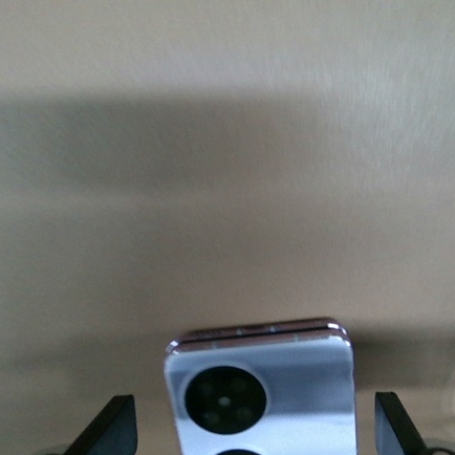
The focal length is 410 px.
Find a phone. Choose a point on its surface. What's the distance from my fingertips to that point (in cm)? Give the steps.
Where the fingertips would meet: pixel (255, 400), depth ≈ 16.4 cm
Phone: pixel (262, 393), depth ≈ 16.9 cm
Forward = object depth − fingertip depth = 16.9 − 16.4 = 0.5 cm
Right of the fingertips ≈ 0.2 cm
Down from the fingertips ≈ -0.1 cm
Distance = √(forward² + right² + down²) = √(0.5² + 0.2² + (-0.1)²) = 0.5 cm
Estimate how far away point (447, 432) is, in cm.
19.0
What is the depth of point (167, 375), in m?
0.166
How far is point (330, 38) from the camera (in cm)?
14.1
